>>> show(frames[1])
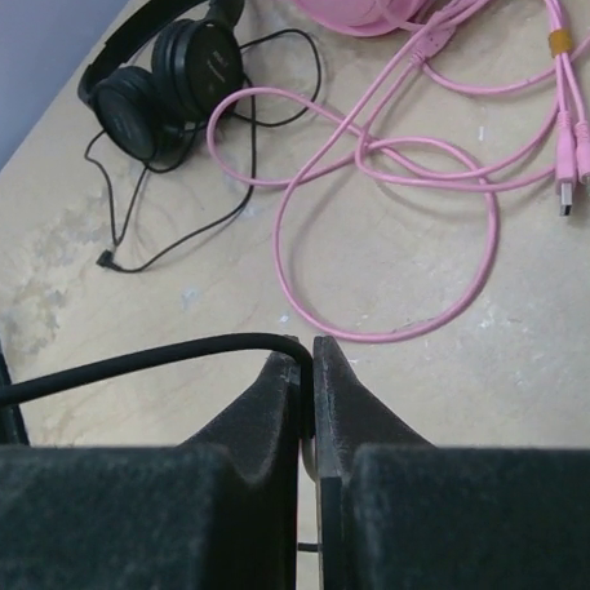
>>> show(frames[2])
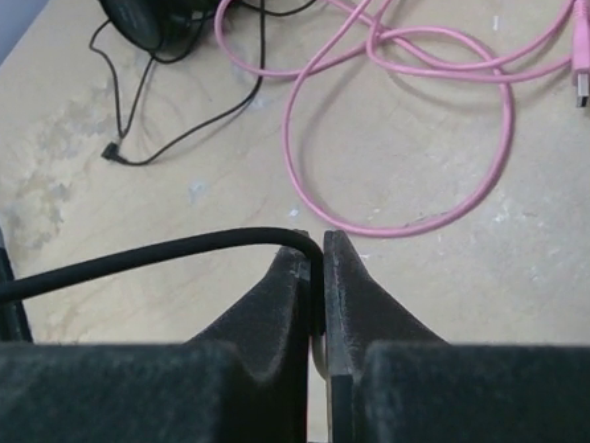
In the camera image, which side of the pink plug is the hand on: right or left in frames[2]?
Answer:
Left
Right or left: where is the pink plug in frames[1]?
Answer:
Right
